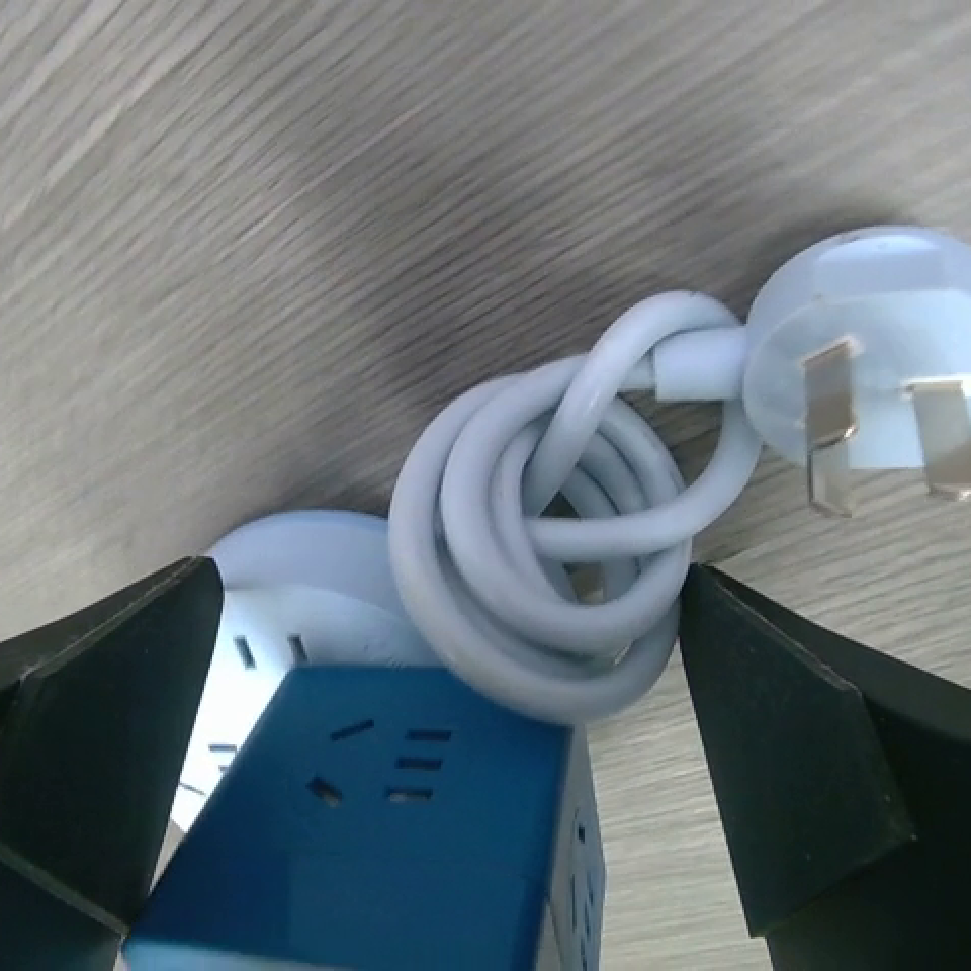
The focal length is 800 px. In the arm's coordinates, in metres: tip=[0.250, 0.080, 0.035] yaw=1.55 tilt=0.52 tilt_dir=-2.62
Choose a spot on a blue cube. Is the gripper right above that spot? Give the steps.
Blue cube: at (395, 830)
Going straight down, the gripper lands at: (476, 523)
Gap right in the image ~ 0.007 m, after correcting for the viewing angle (in raw pixels, the point is left of the landing spot)
Gap up in the image ~ -0.013 m
Image right, in the arm's axes = (cos(yaw), sin(yaw)) = (cos(1.55), sin(1.55)) = (0.021, 1.000)
Image up, in the arm's axes = (-sin(yaw), cos(yaw)) = (-1.000, 0.021)
Move = gap right * image right + gap up * image up = 0.007 * (0.021, 1.000) + (-0.013) * (-1.000, 0.021) = (0.013, 0.007) m
Target = tip + move = (0.250, 0.080) + (0.013, 0.007) = (0.263, 0.087) m
Distance to move = sqrt(0.013**2 + 0.007**2) = 0.015 m
Lined up (within 0.02 m)? 0.015 < 0.02, so yes
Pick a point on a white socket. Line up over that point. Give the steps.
White socket: at (261, 587)
Going straight down, the gripper lands at: (476, 523)
Gap right in the image ~ -0.035 m
Gap up in the image ~ -0.005 m
Image right, in the arm's axes = (cos(yaw), sin(yaw)) = (cos(1.55), sin(1.55)) = (0.021, 1.000)
Image up, in the arm's axes = (-sin(yaw), cos(yaw)) = (-1.000, 0.021)
Move = gap right * image right + gap up * image up = -0.035 * (0.021, 1.000) + (-0.005) * (-1.000, 0.021) = (0.004, -0.035) m
Target = tip + move = (0.250, 0.080) + (0.004, -0.035) = (0.254, 0.045) m
Distance to move = sqrt(0.004**2 + (-0.035)**2) = 0.035 m
Lined up already (within 0.02 m)? 0.035 >= 0.02, so no
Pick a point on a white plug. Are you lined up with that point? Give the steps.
White plug: at (880, 355)
Going straight down, the gripper lands at: (476, 523)
Gap right in the image ~ 0.064 m
Gap up in the image ~ 0.051 m
Image right, in the arm's axes = (cos(yaw), sin(yaw)) = (cos(1.55), sin(1.55)) = (0.021, 1.000)
Image up, in the arm's axes = (-sin(yaw), cos(yaw)) = (-1.000, 0.021)
Move = gap right * image right + gap up * image up = 0.064 * (0.021, 1.000) + 0.051 * (-1.000, 0.021) = (-0.050, 0.065) m
Target = tip + move = (0.250, 0.080) + (-0.050, 0.065) = (0.200, 0.145) m
Distance to move = sqrt((-0.050)**2 + 0.065**2) = 0.082 m
Lined up (within 0.02 m)? 0.082 >= 0.02, so no
